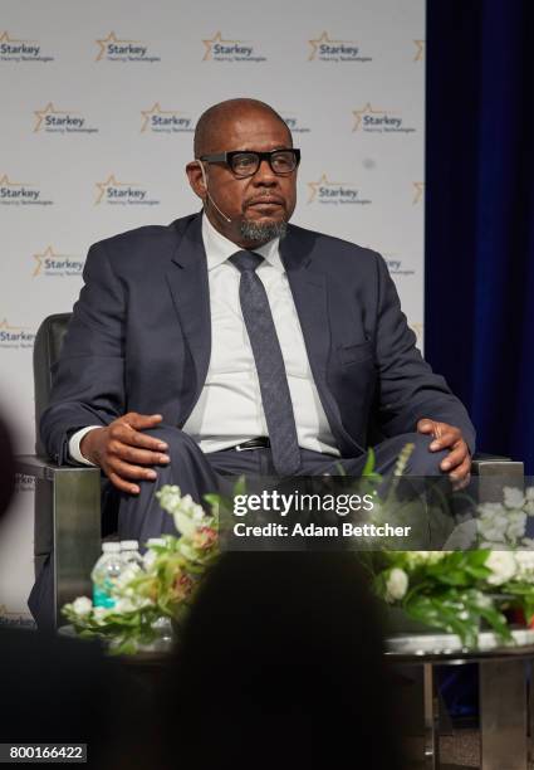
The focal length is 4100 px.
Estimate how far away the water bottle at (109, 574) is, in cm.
604.0
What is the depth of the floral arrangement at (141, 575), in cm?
592.9
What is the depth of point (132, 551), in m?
6.103
